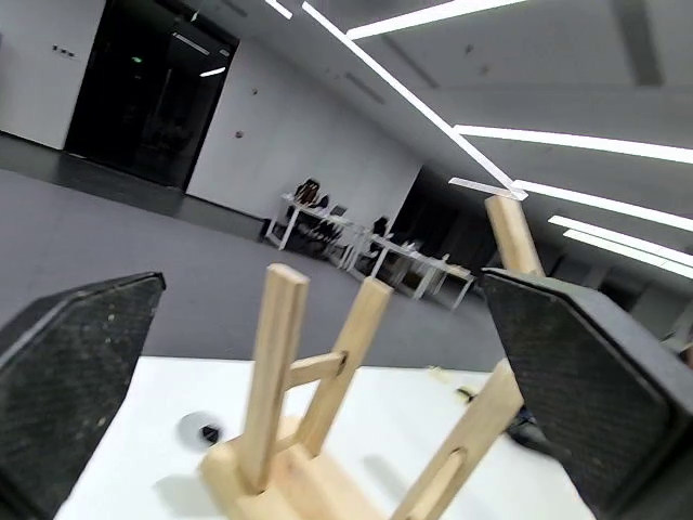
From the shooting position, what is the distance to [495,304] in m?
0.091

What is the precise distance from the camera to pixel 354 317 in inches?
13.68

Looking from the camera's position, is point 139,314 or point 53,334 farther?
point 139,314

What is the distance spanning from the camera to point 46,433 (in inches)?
2.15

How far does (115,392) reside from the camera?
76mm

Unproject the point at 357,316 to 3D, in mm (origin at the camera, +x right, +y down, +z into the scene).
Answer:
(15, 46, 344)

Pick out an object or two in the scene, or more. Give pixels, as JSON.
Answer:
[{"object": "stool", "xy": [314, 433]}]

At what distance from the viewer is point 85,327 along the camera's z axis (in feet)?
0.211

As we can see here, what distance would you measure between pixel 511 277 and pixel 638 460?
0.044 m

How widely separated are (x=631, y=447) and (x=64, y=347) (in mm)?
95

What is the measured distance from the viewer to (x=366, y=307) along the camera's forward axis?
339 millimetres

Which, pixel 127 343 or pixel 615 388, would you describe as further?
pixel 127 343

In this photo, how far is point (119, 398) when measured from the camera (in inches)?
3.09

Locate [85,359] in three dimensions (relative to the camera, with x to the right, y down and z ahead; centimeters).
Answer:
(-5.1, 1.7, 6.5)

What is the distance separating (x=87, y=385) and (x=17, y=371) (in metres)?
0.019

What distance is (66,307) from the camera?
0.060 meters
